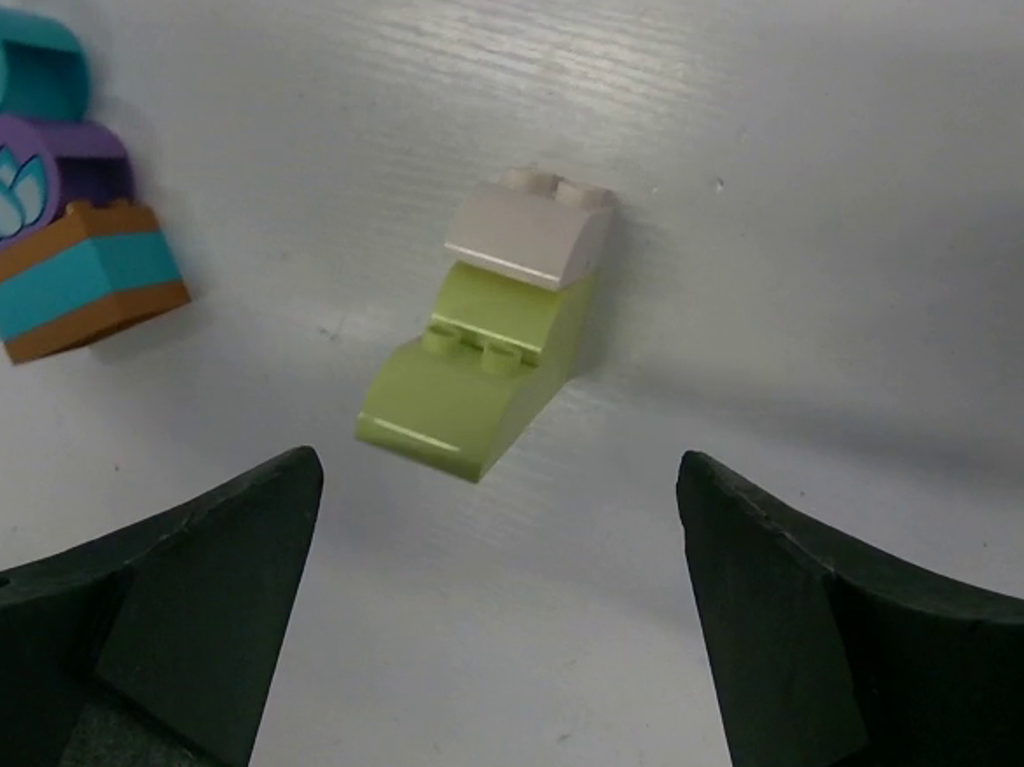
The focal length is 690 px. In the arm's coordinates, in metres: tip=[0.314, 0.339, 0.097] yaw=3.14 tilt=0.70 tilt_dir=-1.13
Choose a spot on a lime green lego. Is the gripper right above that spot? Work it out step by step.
Lime green lego: at (455, 395)
Spot straight below the gripper: (509, 455)
Error right in the image ≈ -0.012 m
Error up in the image ≈ 0.014 m
Image right, in the arm's axes = (cos(yaw), sin(yaw)) = (cos(3.14), sin(3.14)) = (-1.000, 0.002)
Image up, in the arm's axes = (-sin(yaw), cos(yaw)) = (-0.002, -1.000)
Move = error right * image right + error up * image up = -0.012 * (-1.000, 0.002) + 0.014 * (-0.002, -1.000) = (0.012, -0.014) m
New position = tip + move = (0.314, 0.339) + (0.012, -0.014) = (0.326, 0.325) m
Length of the move = sqrt(0.012^2 + (-0.014)^2) = 0.018 m
Lined up (within 0.02 m)? 0.018 < 0.02, so yes
